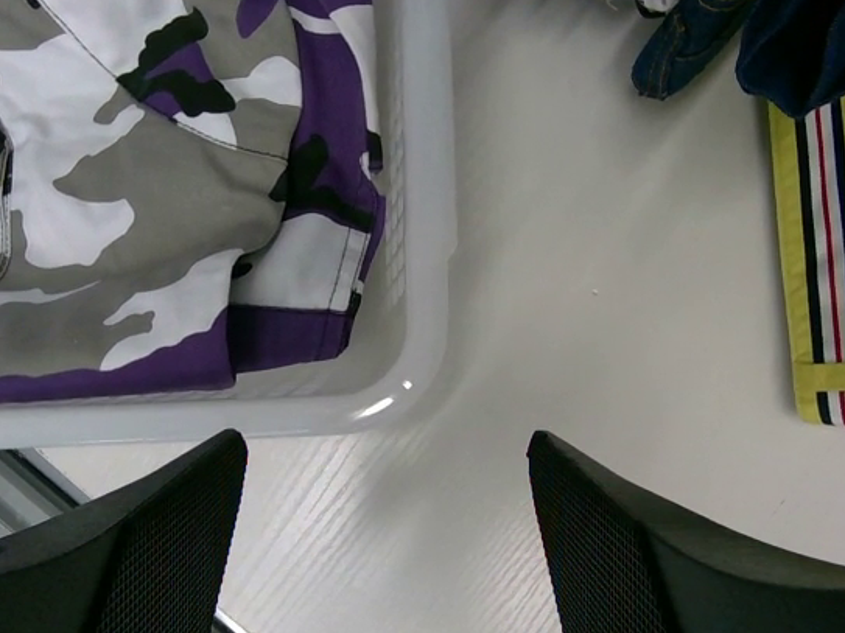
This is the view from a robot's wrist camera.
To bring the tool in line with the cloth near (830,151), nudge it right.
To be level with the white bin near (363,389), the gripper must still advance 1.7 inches.
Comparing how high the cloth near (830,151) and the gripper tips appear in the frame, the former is higher.
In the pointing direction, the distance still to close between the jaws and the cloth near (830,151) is 7.0 inches.
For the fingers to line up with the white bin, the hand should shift 0.3 inches to the left.
